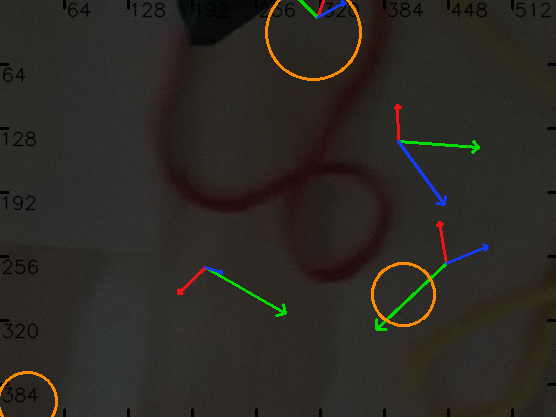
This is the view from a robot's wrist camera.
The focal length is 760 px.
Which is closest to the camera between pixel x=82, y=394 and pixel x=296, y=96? Pixel x=296, y=96, I think.
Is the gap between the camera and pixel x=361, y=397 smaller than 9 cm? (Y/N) N
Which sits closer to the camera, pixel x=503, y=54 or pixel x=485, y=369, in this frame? It looks like pixel x=503, y=54 is nearer.
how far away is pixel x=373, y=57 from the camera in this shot Approximately 15.5 cm.
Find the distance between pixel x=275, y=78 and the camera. Approximately 15.3 cm.
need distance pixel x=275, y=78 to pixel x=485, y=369 8.9 cm
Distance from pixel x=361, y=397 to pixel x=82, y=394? approx 6.7 cm
